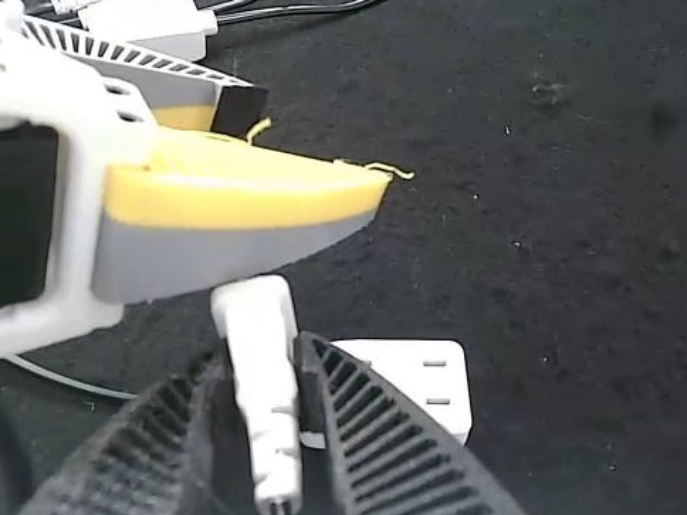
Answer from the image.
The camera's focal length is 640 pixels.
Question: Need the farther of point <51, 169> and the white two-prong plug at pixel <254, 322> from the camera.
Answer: The white two-prong plug at pixel <254, 322>.

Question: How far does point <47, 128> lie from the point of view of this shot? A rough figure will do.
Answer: Its depth is about 9 cm.

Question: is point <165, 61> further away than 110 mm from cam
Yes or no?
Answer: yes

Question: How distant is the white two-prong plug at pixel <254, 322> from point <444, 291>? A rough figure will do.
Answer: The distance is about 12 cm.

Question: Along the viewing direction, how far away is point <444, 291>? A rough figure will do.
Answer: It's about 23 cm away.

